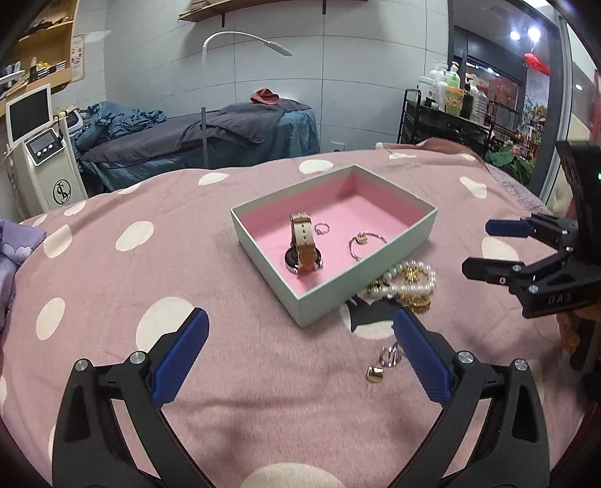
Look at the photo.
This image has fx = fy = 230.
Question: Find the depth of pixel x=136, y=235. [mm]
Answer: 287

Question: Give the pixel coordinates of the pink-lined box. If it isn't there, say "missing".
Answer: x=331, y=291

